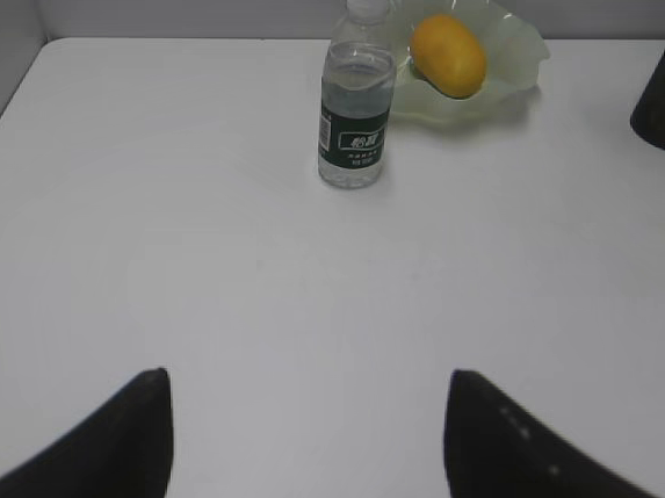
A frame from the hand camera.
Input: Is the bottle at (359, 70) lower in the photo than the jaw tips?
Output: no
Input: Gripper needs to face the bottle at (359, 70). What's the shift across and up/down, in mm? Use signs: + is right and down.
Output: [46, -49]
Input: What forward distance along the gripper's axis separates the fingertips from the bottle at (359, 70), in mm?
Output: 361
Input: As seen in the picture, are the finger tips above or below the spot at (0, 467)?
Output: above
